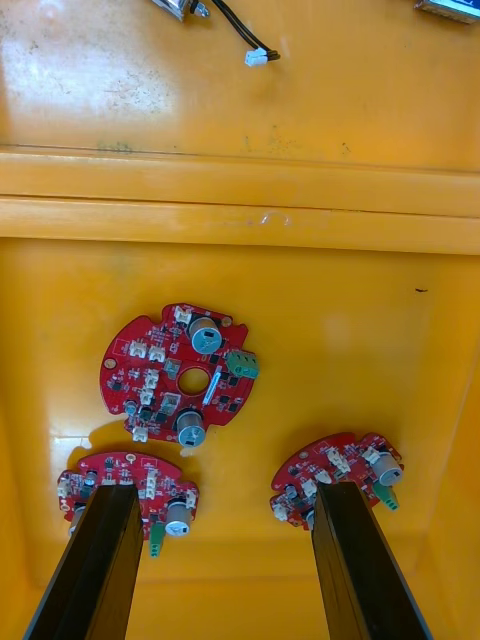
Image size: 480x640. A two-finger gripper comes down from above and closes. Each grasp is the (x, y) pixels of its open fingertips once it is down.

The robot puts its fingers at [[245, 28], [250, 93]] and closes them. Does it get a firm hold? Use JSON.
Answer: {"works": true}

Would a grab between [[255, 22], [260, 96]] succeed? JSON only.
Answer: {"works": true}

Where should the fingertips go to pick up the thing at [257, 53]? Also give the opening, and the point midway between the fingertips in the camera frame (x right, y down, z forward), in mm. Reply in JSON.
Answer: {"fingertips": [[259, 26], [264, 91]], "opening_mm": 28, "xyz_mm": [15, -121, 189]}

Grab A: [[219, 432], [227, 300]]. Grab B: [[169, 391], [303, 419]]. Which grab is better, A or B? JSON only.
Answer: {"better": "A", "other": "slips"}

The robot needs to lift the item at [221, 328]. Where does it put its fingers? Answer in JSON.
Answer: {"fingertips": [[90, 353], [210, 429]]}

